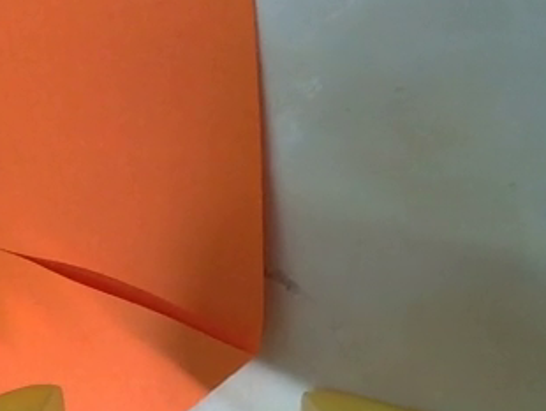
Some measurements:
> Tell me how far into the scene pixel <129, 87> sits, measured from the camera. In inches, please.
Roughly 3.6 inches.
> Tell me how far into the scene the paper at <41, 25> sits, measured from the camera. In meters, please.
Estimated at 0.096 meters.
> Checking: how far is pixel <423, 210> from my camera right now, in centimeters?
Estimated at 7.5 centimeters.
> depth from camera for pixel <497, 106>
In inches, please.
Depth: 2.6 inches.
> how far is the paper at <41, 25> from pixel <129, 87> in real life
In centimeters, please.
Straight line: 1.9 centimeters.
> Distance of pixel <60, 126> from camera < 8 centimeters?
no
